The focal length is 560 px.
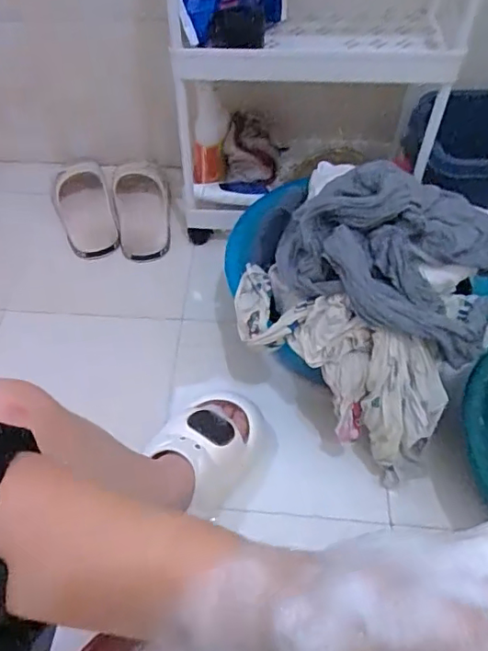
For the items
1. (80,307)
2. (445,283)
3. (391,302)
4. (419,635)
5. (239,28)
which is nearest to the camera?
(419,635)

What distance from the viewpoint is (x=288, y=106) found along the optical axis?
943mm

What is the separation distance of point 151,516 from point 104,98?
3.576 ft

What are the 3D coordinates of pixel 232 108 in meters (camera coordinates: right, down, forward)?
(-0.020, -0.364, 0.939)

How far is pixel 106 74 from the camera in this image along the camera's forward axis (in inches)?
41.41

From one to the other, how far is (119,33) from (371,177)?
0.58 meters

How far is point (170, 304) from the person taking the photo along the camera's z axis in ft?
2.95

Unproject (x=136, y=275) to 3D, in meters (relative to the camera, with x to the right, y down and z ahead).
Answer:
(-0.185, -0.086, 0.942)

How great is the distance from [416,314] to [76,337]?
559 mm

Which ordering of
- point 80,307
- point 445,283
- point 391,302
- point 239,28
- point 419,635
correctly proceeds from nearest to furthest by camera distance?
point 419,635
point 391,302
point 445,283
point 239,28
point 80,307

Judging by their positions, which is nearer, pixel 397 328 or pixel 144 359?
pixel 397 328

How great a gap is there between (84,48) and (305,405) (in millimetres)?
749

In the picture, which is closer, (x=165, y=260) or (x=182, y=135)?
(x=182, y=135)

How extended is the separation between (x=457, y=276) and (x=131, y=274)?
1.699 feet

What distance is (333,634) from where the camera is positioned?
0.17 metres

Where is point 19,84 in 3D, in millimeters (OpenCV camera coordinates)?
(-437, -470, 1058)

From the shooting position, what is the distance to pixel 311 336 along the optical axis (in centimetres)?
65.6

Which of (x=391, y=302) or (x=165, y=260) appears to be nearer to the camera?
(x=391, y=302)

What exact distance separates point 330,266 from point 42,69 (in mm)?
751

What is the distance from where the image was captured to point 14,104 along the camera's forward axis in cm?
112.1

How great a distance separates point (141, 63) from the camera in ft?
3.36

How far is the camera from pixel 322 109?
3.110 feet

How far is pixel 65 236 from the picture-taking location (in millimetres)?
968
